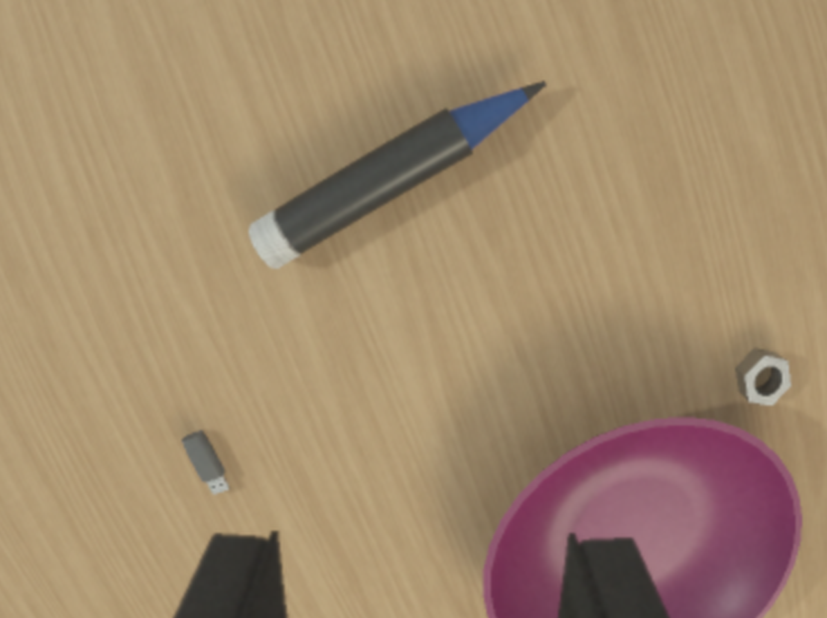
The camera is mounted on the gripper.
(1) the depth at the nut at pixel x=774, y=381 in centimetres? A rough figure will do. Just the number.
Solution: 26
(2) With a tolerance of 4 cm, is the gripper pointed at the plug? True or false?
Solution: false
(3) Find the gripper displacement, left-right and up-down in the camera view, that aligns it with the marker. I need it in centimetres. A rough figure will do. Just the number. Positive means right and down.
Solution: -1, -5
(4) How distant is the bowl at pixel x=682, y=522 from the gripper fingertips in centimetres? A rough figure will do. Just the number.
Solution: 22
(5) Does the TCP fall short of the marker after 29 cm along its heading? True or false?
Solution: false
